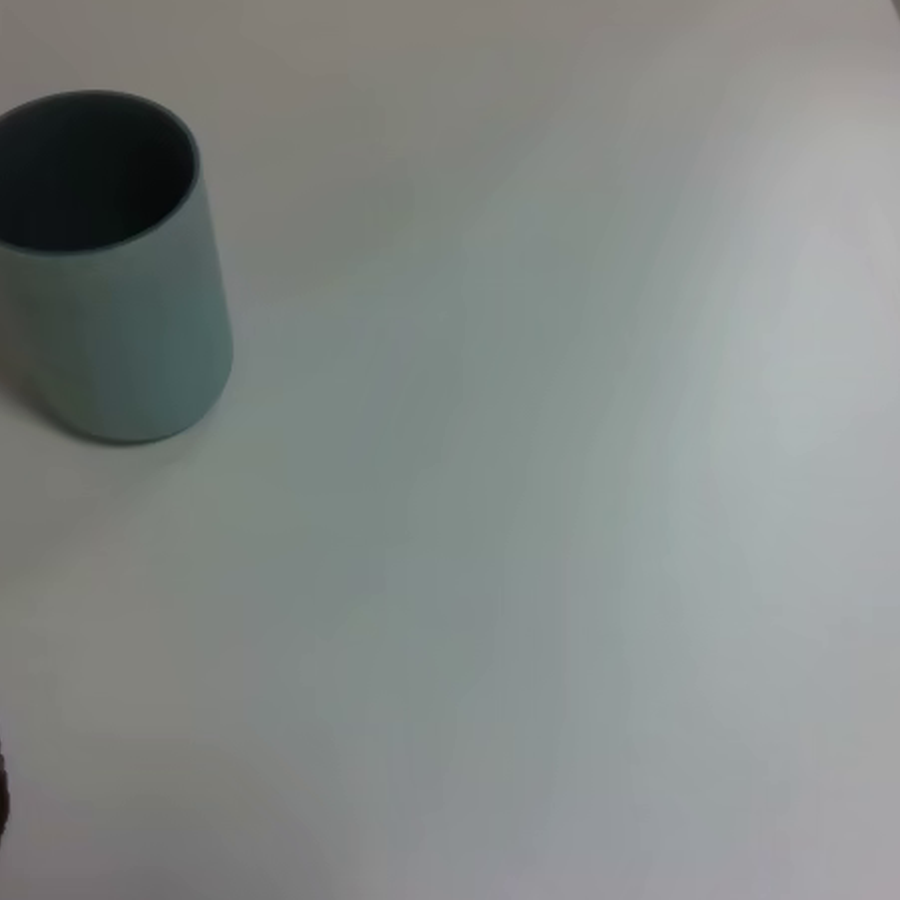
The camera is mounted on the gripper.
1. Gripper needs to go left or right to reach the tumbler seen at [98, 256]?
left
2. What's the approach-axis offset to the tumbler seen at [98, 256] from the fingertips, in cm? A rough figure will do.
21
